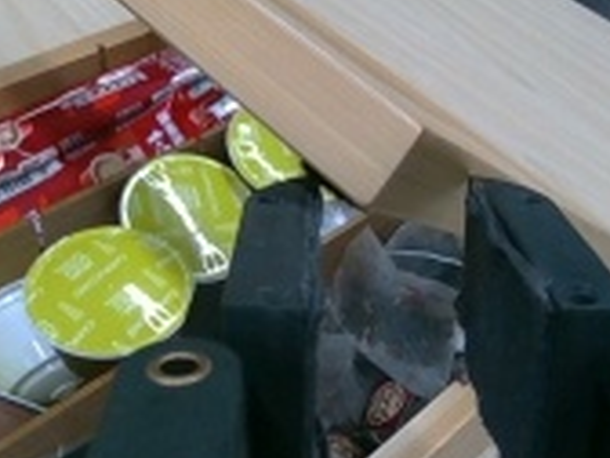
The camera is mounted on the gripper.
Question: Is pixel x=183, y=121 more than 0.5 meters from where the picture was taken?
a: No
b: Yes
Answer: a

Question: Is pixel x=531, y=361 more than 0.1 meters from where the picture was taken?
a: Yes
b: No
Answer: b

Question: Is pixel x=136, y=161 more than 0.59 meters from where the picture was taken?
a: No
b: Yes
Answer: a

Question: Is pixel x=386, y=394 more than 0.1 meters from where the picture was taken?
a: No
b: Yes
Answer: b

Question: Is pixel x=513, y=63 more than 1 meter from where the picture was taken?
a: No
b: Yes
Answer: a

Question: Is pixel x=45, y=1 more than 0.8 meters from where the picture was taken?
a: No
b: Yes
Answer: a

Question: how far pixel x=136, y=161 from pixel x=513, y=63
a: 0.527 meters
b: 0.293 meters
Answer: b

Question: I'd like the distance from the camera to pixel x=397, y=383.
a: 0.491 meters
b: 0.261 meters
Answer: b

